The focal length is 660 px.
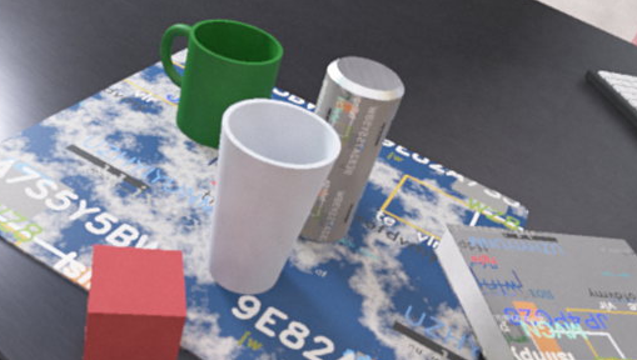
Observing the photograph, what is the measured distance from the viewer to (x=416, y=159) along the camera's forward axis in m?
0.647

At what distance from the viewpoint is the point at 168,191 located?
50.3 cm

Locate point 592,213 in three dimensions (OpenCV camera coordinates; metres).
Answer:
(0.264, 0.033, 0.661)

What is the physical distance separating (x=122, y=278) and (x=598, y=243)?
0.396 metres

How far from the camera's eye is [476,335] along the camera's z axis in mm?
470

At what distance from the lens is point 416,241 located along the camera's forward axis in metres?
0.541

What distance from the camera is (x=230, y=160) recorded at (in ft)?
1.249

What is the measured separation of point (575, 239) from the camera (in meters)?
0.556

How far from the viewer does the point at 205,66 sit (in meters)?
0.529

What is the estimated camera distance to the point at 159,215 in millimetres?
479

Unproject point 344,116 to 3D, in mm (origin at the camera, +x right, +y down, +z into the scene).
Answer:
(17, -41, 439)
